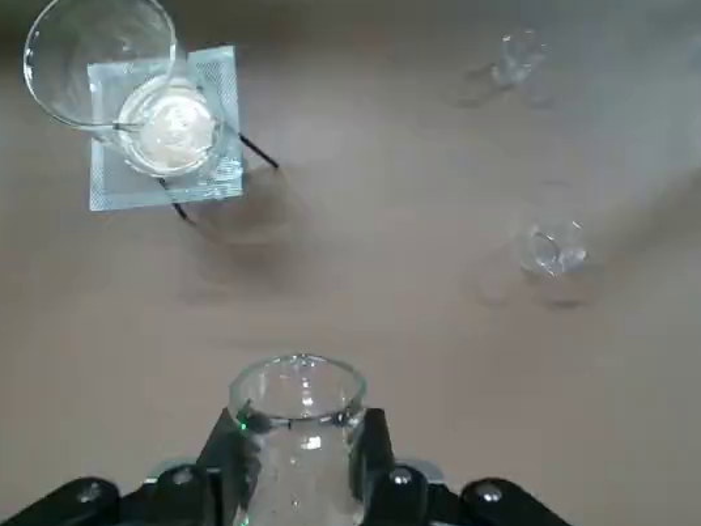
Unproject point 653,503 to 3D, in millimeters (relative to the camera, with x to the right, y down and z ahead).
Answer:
(284, 225, 485)

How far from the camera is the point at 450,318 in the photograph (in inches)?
20.02

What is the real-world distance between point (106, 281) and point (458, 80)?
42.8cm

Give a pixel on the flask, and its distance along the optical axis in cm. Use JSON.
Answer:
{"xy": [296, 441], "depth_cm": 13.1}

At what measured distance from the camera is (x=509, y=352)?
503 mm

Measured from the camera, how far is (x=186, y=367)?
51.4cm

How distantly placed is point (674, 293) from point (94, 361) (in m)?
0.587

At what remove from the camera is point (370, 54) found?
53.8cm

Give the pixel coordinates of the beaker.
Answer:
(109, 50)

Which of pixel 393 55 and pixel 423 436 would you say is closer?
pixel 423 436

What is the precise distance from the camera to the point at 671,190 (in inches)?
20.19

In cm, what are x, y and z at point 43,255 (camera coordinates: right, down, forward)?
(-33.0, -0.8, 53.1)

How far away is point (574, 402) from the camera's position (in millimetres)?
497

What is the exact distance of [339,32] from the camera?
0.542 m

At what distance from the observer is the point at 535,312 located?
0.506m

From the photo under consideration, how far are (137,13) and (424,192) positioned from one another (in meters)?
0.314

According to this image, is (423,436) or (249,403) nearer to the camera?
(249,403)

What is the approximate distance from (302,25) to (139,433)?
1.522ft

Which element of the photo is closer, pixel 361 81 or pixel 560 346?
pixel 560 346
